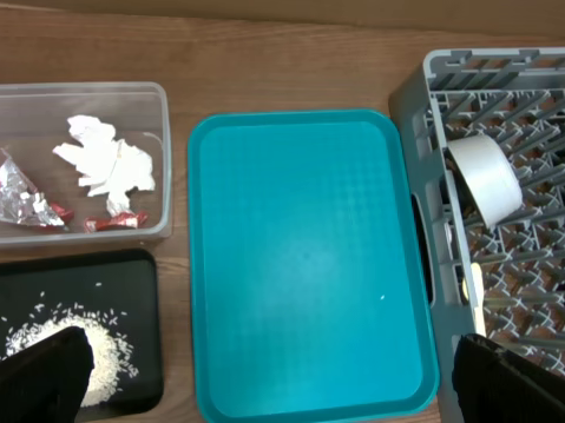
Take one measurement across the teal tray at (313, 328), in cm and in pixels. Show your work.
Actual size ≈ 30.4 cm
Opposite edges: (191, 271), (420, 262)
Size in pixels = √((420 − 191)² + (271 − 262)²) = 229 px
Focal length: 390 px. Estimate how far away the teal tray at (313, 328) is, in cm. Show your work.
Distance = focal length × actual size / size in pixels = 390 × 30.4 / 229 = 51.8 cm
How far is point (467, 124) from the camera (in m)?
0.570
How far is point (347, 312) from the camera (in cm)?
50.2
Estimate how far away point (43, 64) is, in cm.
55.7
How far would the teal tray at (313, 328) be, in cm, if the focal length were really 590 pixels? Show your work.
Distance = focal length × actual size / size in pixels = 590 × 30.4 / 229 = 78.3 cm
